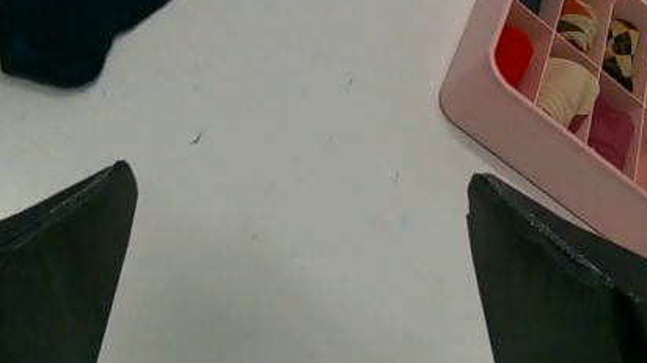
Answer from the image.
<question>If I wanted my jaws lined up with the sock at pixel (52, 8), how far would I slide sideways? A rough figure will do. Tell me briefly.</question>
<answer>Approximately 18 cm left.</answer>
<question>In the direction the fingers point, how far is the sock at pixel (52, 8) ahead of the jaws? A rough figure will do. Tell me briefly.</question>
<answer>23 cm from the fingertips.</answer>
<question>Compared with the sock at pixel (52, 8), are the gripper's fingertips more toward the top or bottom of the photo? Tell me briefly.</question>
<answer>The gripper's fingertips are closer to the bottom edge than the sock at pixel (52, 8).</answer>
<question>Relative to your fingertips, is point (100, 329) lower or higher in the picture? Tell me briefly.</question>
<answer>Point (100, 329) is lower in the picture.</answer>
